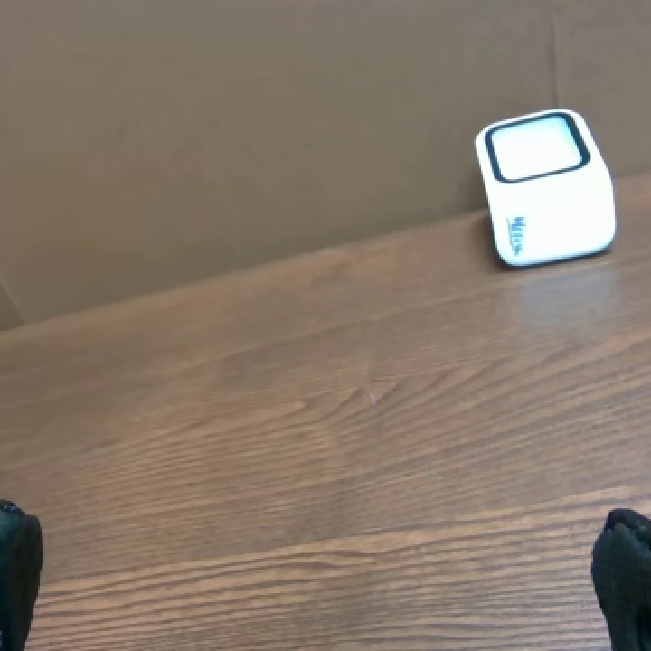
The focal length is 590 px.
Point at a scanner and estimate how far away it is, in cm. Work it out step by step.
Position in the image: (545, 187)
Edges: (486, 198), (611, 174)
Size in the image = √((611 - 486)² + (198 - 174)²) = 127 px
Real size ≈ 9.1 cm
Distance from the camera = focal length · real size / size in the image = 590 · 9.1 / 127 = 42.3 cm
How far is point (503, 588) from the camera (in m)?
0.253
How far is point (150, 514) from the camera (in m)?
0.357
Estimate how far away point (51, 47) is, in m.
0.564
